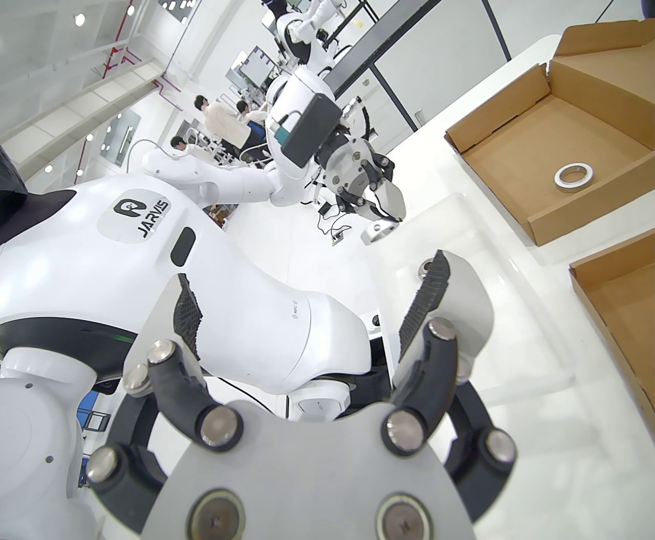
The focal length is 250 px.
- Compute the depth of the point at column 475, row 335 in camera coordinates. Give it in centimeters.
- 7.6 cm.
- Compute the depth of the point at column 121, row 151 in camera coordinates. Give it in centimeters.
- 516.4 cm.
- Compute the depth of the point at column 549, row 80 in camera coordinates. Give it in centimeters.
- 43.4 cm.
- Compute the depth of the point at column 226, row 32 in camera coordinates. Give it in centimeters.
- 430.3 cm.
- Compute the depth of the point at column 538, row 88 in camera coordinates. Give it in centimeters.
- 44.7 cm.
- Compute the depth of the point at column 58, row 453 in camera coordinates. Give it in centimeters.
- 22.5 cm.
